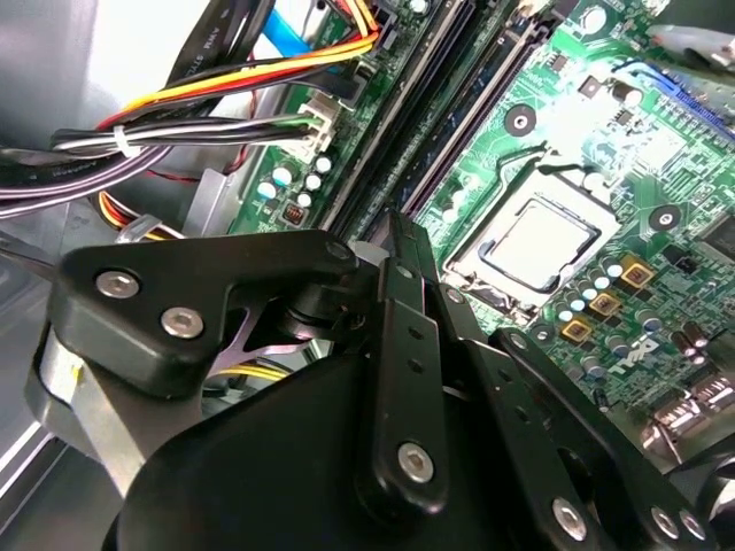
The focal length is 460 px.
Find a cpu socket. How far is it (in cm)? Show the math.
Position in the image: (540, 234)
Opposite edges: (475, 295), (582, 188)
Span in the image = sqrt((582 - 475)**2 + (295 - 188)**2) = 151 px
Physical span ~ 6.5 cm
Distance from the camera = focal length * physical span / span in the image = 460 * 6.5 / 151 = 19.8 cm
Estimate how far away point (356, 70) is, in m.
0.154
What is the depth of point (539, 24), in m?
0.141
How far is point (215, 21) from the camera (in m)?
0.114
